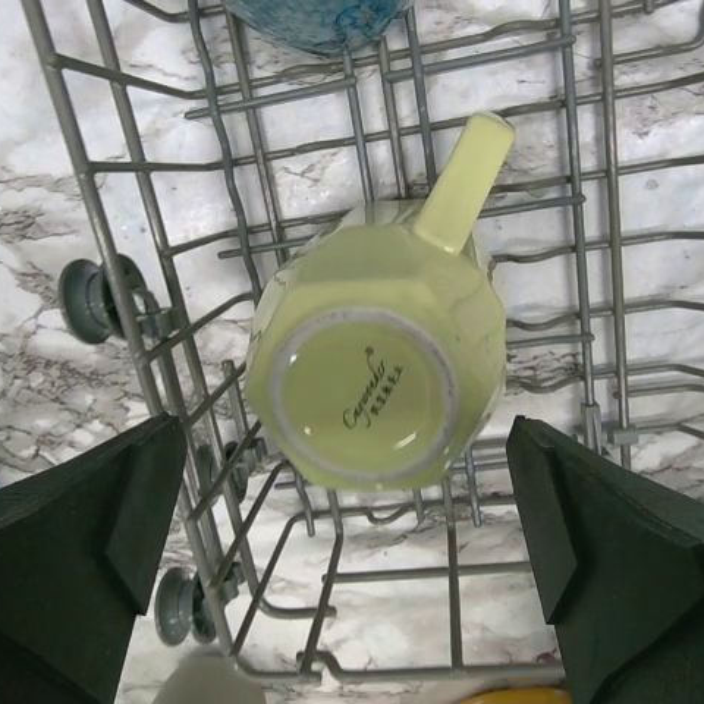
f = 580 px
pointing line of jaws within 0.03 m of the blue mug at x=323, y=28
No
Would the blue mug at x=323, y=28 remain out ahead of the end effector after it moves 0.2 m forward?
No
